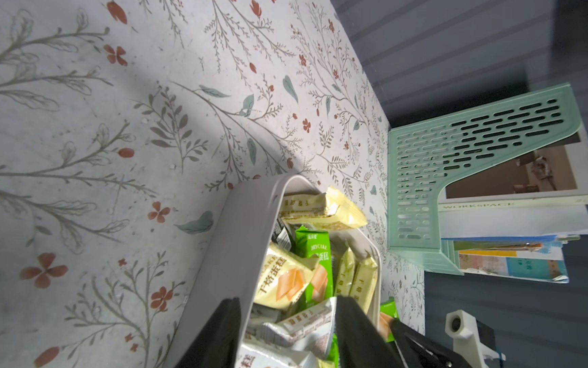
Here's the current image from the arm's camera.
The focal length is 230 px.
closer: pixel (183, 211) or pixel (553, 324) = pixel (183, 211)
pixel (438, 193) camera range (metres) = 0.437
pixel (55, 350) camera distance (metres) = 0.103
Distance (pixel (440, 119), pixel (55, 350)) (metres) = 0.591
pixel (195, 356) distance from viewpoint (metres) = 0.064
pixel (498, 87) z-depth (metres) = 0.467
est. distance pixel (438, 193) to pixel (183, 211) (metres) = 0.445
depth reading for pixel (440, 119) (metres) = 0.481
